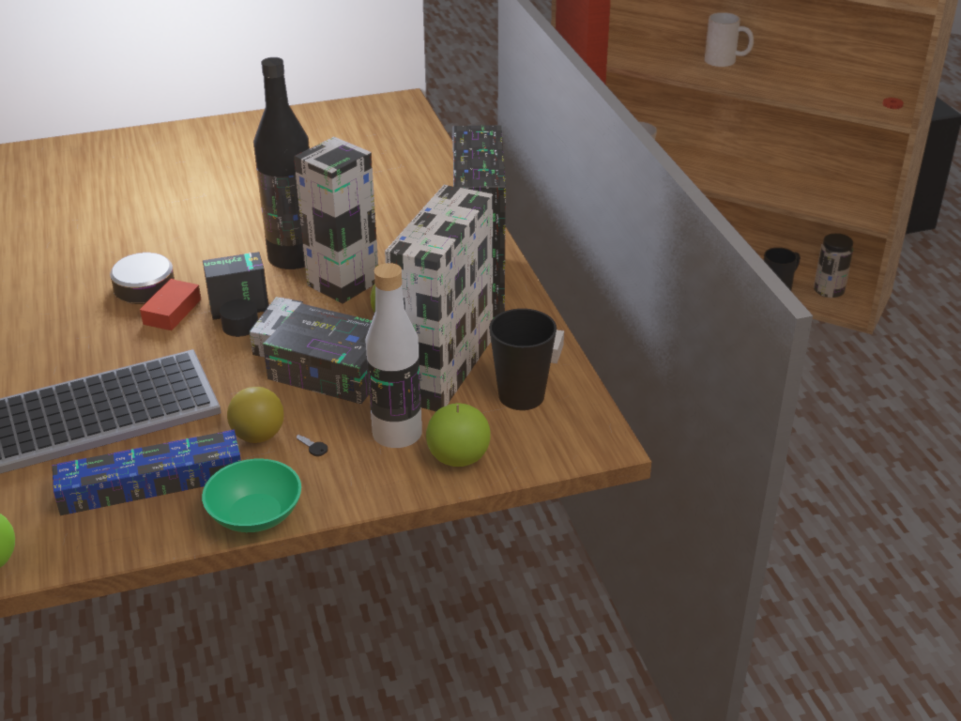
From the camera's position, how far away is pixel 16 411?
1.538 m

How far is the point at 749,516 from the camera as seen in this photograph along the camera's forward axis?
5.336ft

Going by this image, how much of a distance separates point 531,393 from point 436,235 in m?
0.229

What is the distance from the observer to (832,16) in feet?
9.022

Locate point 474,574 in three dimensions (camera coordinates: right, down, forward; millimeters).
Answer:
(-11, 390, 2317)

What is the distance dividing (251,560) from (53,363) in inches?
17.68

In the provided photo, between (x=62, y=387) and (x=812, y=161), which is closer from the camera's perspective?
(x=62, y=387)

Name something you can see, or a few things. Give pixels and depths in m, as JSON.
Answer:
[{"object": "box", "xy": [320, 353], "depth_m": 1.562}, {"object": "keyboard", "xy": [103, 409], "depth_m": 1.540}]

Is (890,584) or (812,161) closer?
(890,584)

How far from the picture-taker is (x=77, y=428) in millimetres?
1512

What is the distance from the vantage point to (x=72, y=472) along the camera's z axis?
141.9cm

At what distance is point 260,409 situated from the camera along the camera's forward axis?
1474 millimetres

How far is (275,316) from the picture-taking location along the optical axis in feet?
5.445

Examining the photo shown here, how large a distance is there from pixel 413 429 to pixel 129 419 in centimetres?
34.4

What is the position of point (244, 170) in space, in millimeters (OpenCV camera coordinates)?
(-384, -309, 2060)

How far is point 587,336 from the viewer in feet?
6.995

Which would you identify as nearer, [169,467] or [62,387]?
[169,467]

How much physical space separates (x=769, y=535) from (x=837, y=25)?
1540mm
